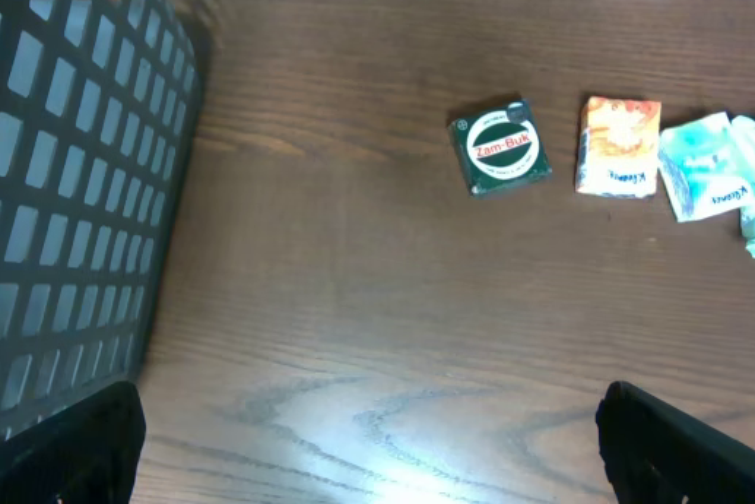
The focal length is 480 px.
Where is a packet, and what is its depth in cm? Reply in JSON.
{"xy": [707, 174], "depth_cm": 35.0}
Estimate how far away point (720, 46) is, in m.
0.396
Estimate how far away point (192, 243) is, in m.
0.404
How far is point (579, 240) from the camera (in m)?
0.384
